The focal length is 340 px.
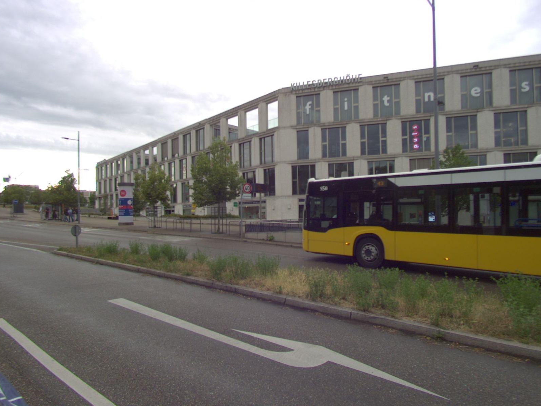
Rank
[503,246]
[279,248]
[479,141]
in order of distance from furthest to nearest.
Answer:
[479,141] → [279,248] → [503,246]

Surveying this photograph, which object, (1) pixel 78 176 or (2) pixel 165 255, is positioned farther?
(1) pixel 78 176

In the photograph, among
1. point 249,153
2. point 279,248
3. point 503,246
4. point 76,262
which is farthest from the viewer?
point 249,153

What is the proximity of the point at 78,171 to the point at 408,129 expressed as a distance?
3653cm

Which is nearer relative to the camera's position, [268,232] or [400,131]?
[268,232]

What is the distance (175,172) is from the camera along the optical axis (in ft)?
192

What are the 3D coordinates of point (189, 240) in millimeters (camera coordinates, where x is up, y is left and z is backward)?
(-2123, 4810, -19724)

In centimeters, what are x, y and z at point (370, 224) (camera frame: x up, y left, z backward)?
(-66, -311, -1074)

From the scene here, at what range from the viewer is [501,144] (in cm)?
3403

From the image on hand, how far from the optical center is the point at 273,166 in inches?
1593

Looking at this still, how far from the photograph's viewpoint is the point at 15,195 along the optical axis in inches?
2249

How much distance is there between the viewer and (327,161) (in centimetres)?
3816

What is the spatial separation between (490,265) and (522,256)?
67cm

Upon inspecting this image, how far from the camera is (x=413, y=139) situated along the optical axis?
3637 cm

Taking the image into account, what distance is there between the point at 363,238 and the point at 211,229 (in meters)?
18.5

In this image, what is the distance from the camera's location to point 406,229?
9838 mm

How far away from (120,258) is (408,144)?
33.4 meters

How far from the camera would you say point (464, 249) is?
8803 millimetres

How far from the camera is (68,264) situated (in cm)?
943

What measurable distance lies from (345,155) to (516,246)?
30599 millimetres

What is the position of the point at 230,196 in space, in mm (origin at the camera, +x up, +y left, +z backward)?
(501, 2910, -24346)

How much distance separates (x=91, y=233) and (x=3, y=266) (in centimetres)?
1792

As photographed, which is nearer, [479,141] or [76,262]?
[76,262]
